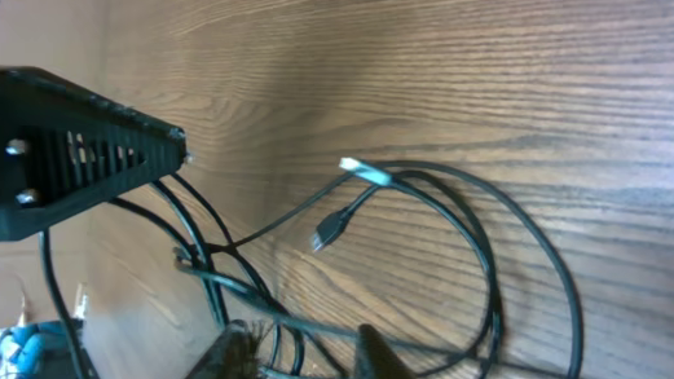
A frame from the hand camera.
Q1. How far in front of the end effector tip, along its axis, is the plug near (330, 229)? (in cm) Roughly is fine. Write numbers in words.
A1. twenty-one centimetres

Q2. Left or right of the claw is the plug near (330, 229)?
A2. right

